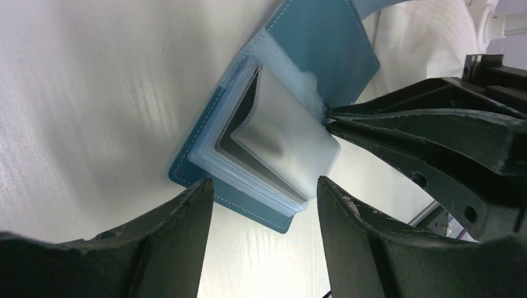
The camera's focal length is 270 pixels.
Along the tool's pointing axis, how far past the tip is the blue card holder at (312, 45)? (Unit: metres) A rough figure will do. 0.09 metres.
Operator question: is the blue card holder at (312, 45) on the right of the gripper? Yes.
